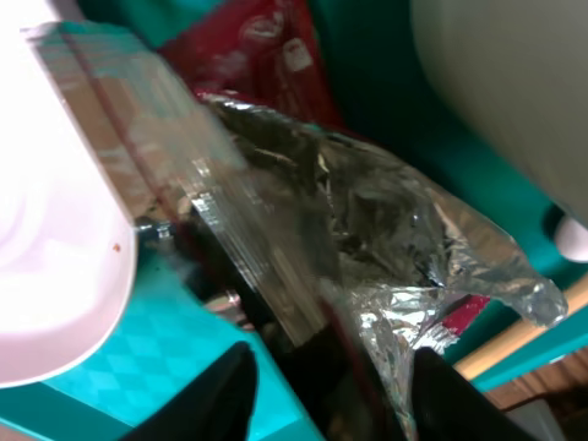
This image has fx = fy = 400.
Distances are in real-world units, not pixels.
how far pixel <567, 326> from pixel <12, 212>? 171 millimetres
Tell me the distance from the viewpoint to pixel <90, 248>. 130 millimetres
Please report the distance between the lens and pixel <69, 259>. 135 millimetres
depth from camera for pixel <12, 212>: 128 millimetres
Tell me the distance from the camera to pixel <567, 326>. 111 millimetres
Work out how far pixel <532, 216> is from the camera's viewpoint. 105 millimetres
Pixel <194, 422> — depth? 60 millimetres
